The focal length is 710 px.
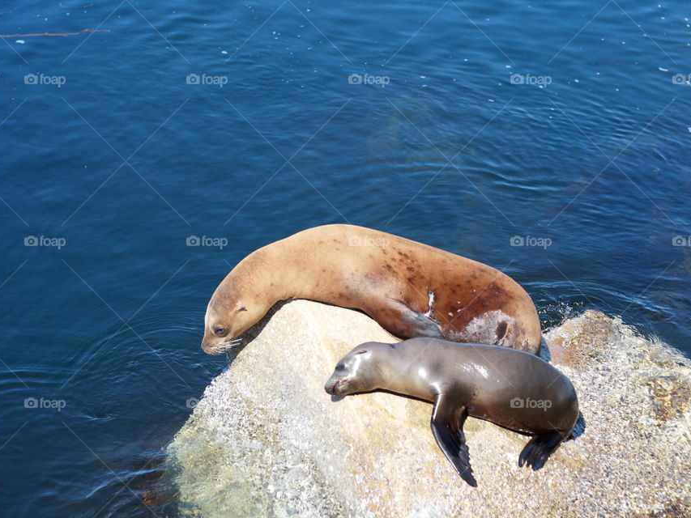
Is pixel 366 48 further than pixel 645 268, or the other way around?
pixel 366 48

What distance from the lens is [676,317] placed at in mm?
10377

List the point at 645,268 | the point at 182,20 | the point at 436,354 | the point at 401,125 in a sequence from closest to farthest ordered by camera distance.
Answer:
1. the point at 436,354
2. the point at 645,268
3. the point at 401,125
4. the point at 182,20

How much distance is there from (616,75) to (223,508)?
1511 cm

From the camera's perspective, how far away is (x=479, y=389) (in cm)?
674

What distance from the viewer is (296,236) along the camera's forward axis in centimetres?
810

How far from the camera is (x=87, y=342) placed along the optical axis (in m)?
9.59

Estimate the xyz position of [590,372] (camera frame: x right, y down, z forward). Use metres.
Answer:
(2.83, 1.31, 8.16)

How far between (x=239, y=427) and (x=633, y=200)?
9.38m

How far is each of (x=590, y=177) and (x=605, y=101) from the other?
3.41 meters

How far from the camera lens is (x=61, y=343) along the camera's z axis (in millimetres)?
9542

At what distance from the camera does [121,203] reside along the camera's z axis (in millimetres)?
12089

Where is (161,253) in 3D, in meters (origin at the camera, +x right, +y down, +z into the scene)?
(-2.90, -0.08, 11.23)

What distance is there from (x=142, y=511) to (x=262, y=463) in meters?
1.27

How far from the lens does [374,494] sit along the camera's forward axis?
6.29m

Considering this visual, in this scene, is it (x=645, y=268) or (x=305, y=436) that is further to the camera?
(x=645, y=268)

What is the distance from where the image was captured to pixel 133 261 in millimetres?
11013

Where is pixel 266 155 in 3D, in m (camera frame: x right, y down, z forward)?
(-1.51, -1.98, 13.63)

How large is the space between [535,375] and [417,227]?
5.95 meters

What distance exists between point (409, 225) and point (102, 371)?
18.8 ft

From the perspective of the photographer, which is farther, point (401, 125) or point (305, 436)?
point (401, 125)

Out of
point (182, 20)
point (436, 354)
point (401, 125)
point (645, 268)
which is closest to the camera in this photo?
point (436, 354)

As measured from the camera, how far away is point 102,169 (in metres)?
12.8
